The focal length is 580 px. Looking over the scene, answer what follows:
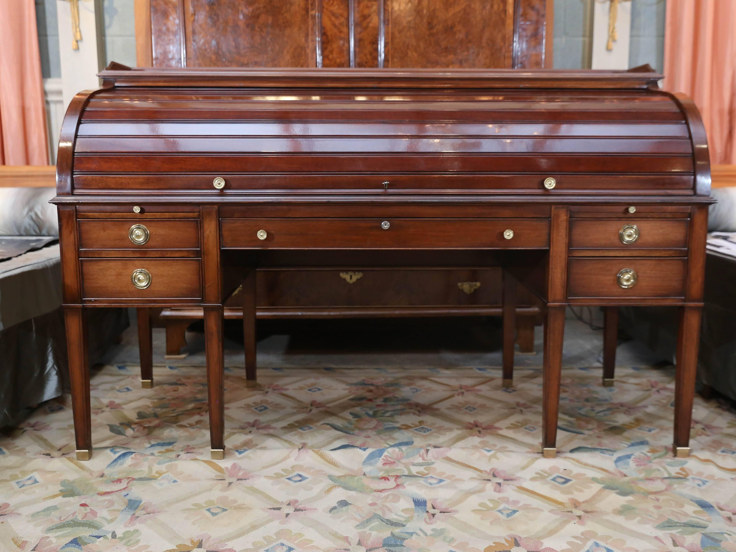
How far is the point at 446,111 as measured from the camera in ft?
5.50

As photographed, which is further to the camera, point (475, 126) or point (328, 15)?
point (328, 15)

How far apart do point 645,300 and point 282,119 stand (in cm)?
117

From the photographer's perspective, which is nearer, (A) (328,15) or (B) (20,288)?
(B) (20,288)

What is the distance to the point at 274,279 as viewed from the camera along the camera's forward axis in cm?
257

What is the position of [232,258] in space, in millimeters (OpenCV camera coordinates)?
(-437, -56, 1872)

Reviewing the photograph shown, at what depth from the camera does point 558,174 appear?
1649 millimetres

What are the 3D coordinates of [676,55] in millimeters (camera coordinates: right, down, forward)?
(1605, -1148, 3007)

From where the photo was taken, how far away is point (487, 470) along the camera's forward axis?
5.59ft

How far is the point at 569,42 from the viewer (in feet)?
10.1

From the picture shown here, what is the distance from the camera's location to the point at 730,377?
6.79ft

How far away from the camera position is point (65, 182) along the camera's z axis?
161 cm

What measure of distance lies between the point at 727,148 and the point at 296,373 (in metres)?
2.54

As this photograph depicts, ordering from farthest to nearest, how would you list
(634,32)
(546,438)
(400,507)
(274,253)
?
(634,32) → (274,253) → (546,438) → (400,507)

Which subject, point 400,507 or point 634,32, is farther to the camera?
point 634,32

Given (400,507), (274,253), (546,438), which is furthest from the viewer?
(274,253)

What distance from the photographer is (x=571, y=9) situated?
120 inches

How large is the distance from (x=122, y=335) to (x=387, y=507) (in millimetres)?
2039

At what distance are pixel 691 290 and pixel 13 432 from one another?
221 cm

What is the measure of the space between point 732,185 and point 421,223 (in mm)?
2224

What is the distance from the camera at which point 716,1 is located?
9.66ft

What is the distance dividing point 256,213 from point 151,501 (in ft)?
2.70

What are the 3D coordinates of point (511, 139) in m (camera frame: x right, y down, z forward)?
(0.41, -0.39, 1.65)
